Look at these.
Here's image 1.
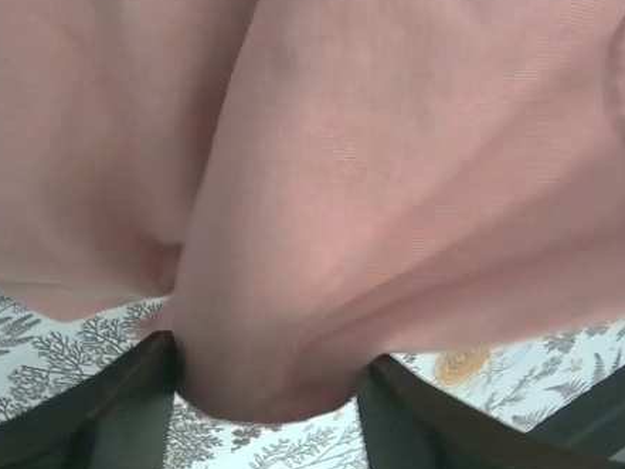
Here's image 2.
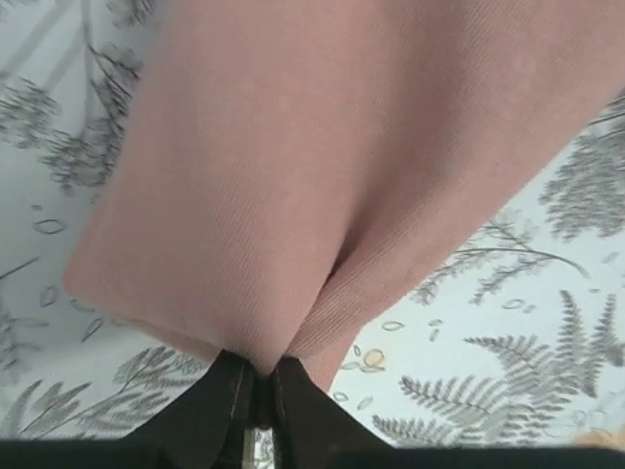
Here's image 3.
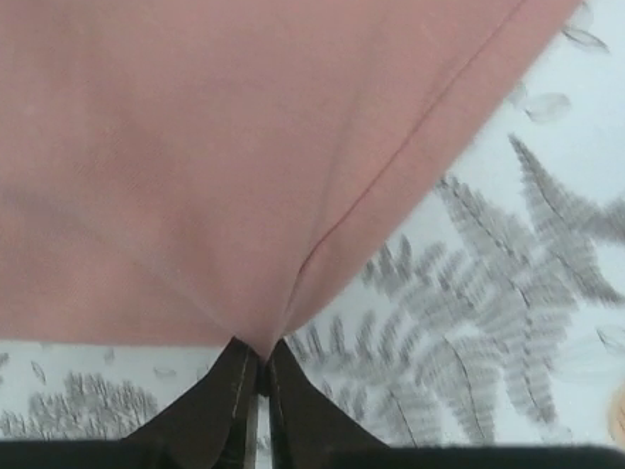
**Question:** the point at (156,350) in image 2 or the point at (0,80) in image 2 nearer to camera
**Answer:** The point at (0,80) in image 2.

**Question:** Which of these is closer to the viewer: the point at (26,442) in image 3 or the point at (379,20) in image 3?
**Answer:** Pretty sure it's the point at (26,442) in image 3.

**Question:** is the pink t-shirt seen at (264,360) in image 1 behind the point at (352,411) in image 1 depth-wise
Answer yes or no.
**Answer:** No.

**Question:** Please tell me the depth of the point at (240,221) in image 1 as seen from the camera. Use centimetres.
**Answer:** It's 11.7 centimeters away.

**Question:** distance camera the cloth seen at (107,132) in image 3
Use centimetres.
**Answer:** It's roughly 14.2 centimeters from the lens.

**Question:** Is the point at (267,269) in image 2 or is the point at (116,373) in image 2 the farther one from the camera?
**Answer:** The point at (116,373) in image 2 is deeper.

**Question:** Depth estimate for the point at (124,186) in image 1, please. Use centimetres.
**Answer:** Looks like 14.2 centimeters.

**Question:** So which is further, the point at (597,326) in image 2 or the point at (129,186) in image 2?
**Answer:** the point at (597,326) in image 2

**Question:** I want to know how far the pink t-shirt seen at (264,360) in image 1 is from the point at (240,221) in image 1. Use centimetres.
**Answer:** Somewhere around 3.4 centimeters.

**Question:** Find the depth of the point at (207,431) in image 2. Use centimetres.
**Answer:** 7.9 centimeters.

